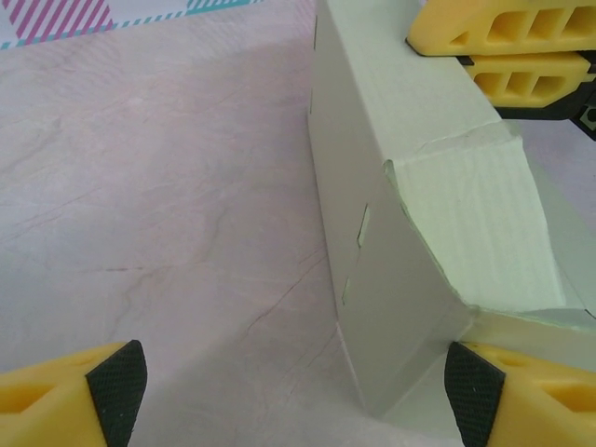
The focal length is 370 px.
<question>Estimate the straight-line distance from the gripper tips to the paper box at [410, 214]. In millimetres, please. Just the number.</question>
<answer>48</answer>
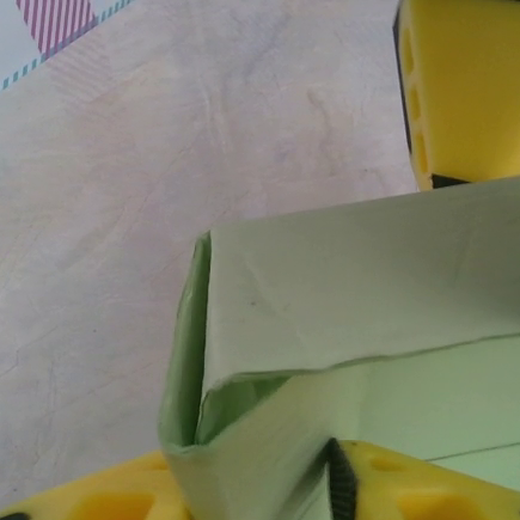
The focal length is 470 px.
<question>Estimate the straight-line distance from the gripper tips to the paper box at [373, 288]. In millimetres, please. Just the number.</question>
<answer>43</answer>
